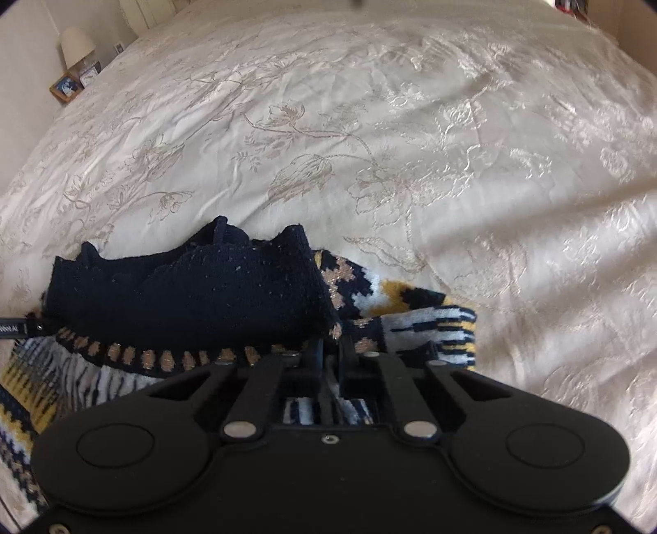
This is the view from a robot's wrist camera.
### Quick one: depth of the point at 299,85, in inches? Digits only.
13.0

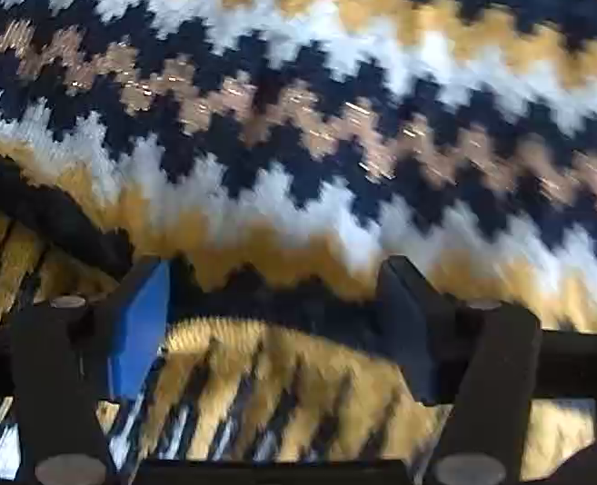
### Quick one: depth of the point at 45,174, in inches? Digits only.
6.6

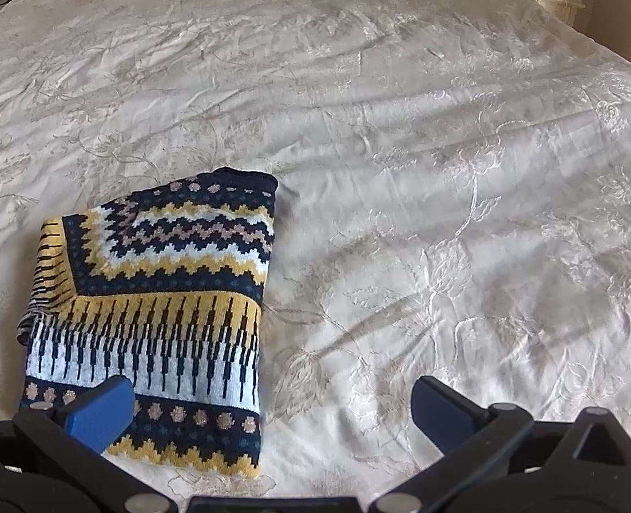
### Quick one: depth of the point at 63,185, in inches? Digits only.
17.4

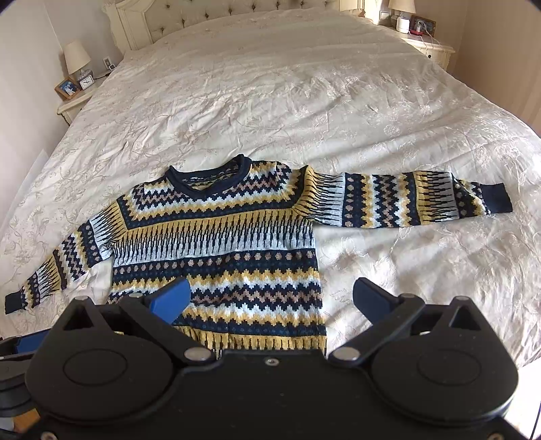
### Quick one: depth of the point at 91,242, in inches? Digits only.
17.9

